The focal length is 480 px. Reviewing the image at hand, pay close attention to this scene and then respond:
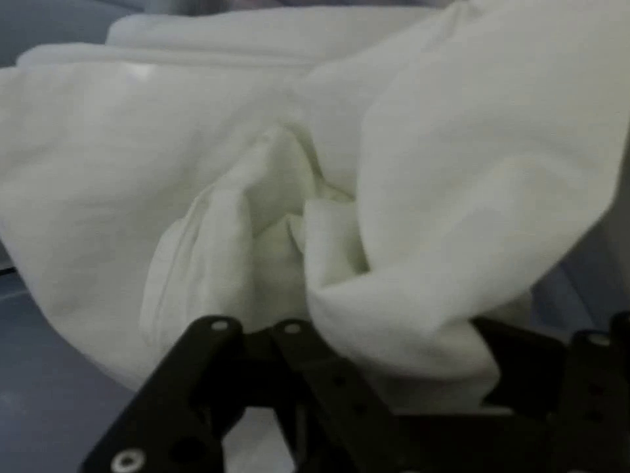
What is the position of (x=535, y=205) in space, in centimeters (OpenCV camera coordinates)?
(5.2, -0.7, 11.5)

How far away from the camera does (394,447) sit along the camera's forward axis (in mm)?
78

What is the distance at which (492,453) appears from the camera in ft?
0.286

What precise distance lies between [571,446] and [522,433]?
1.3 centimetres

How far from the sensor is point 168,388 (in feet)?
0.325

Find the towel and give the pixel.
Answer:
(170,164)

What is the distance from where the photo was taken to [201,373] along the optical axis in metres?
0.104

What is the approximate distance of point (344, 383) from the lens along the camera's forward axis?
3.77 inches

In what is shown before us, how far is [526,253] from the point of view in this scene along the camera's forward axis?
0.114 meters

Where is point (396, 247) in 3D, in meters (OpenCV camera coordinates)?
(0.022, 0.003, 0.132)

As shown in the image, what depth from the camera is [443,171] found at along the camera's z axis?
12.7 centimetres

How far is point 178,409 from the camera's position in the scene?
0.092m
